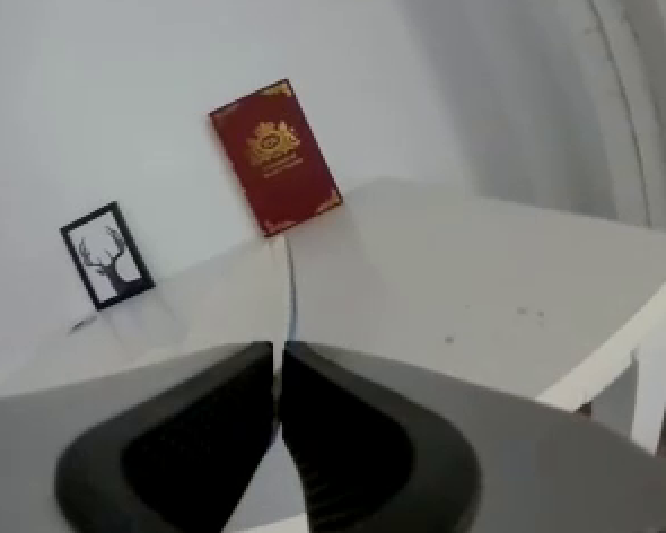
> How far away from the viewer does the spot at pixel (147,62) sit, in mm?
546mm
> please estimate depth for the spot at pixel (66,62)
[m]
0.504m
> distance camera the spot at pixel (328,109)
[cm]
65.1cm
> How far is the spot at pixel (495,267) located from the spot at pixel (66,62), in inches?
33.3in
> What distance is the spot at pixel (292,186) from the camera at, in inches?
25.2in
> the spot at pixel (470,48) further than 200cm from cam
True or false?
false
